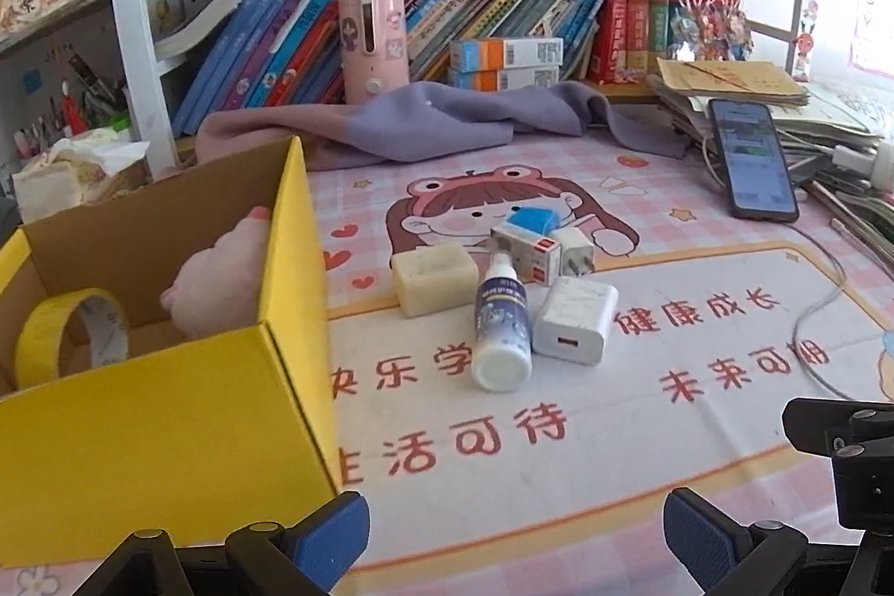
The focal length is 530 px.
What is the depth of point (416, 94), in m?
0.540
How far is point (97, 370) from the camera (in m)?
0.140
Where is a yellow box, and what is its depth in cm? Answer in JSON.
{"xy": [206, 438], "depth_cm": 17.7}
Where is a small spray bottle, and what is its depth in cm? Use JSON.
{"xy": [503, 355], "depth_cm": 28.5}
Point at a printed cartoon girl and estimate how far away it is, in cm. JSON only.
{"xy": [444, 210], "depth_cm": 47.3}
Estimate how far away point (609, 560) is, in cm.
22.7
